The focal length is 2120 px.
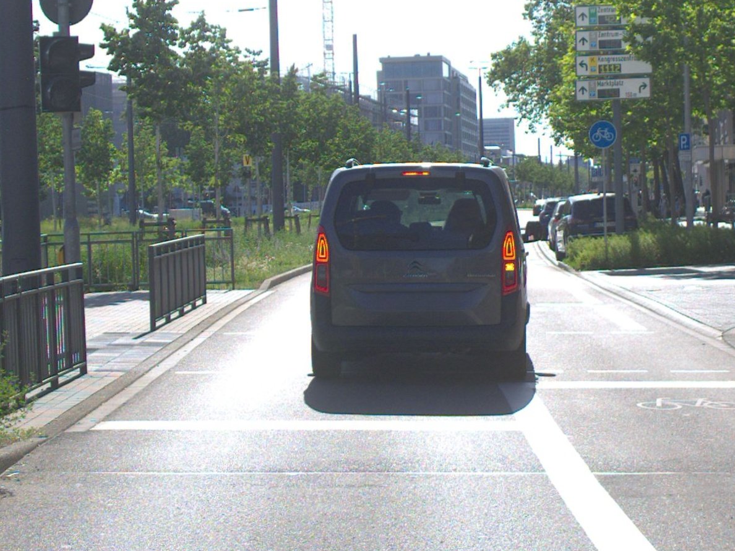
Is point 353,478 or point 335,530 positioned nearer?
point 335,530

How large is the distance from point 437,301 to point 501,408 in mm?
1796

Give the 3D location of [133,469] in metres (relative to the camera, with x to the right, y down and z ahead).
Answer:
(-1.31, 1.08, 11.89)

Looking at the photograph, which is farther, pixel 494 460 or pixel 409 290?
pixel 409 290

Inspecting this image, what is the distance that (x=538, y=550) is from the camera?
9.28 meters

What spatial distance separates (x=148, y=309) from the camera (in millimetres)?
27716

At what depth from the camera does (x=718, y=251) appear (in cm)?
4519

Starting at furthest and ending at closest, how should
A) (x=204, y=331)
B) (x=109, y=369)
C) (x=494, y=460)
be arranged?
1. (x=204, y=331)
2. (x=109, y=369)
3. (x=494, y=460)

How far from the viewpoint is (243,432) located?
542 inches

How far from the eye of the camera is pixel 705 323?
24.9 metres

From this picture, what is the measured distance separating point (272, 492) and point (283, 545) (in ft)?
5.66

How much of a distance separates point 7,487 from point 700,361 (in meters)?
9.34

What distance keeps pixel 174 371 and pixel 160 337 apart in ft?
12.2

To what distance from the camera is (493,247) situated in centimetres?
1680

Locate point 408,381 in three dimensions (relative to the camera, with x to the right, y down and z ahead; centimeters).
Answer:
(33, 87, 1742)

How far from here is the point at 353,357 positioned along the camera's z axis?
17287 mm

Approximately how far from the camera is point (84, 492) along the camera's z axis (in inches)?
437

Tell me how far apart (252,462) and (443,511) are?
206cm

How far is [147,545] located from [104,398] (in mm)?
6770

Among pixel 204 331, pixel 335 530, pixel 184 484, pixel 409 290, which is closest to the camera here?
pixel 335 530

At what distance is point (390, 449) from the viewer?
510 inches

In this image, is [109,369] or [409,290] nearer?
[409,290]

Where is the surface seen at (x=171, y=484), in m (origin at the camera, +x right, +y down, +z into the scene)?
(-1.06, 1.12, 11.49)
